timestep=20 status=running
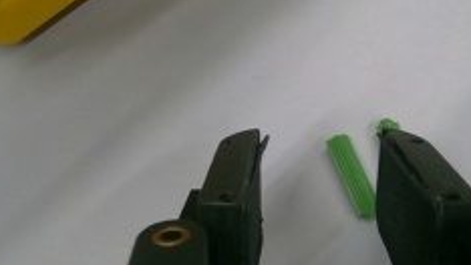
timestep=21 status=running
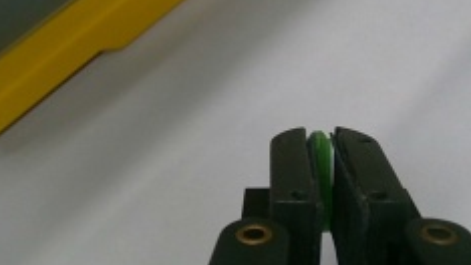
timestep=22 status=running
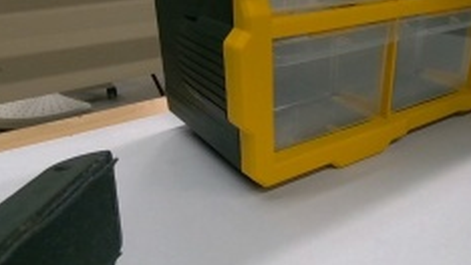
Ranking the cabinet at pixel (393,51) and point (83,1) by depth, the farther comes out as point (83,1).
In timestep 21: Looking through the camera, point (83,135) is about 189 millimeters away.
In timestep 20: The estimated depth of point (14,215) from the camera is 135 millimeters.
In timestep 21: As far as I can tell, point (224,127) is 180 millimeters from the camera.
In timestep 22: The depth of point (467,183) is 303 millimeters.
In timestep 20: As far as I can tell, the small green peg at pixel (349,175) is 122 millimeters from the camera.
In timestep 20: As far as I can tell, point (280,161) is 130 millimeters from the camera.
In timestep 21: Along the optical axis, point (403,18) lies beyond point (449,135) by 25 millimeters.
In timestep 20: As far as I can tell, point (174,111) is 141 millimeters from the camera.
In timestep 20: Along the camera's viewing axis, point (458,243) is 69 millimeters out.
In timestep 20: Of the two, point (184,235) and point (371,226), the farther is point (371,226).
